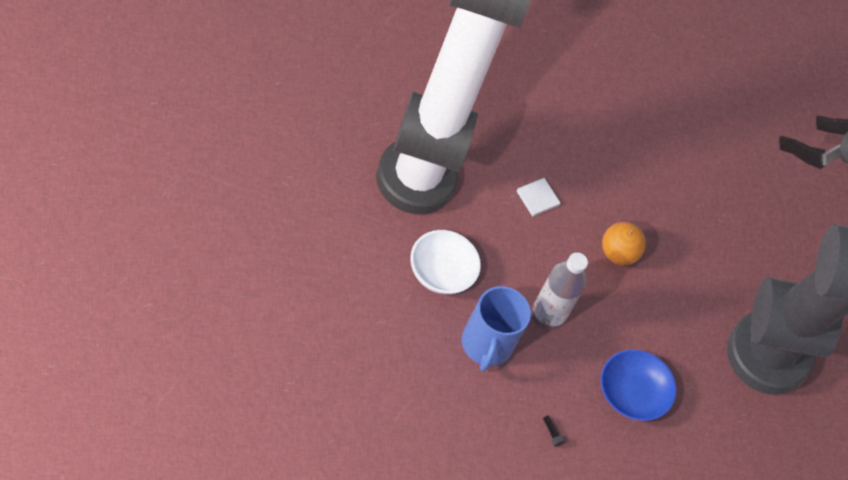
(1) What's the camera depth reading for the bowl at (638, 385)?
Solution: Approximately 4.17 metres.
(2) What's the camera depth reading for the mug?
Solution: Approximately 4.17 metres.
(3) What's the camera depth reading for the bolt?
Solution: Approximately 4.09 metres.
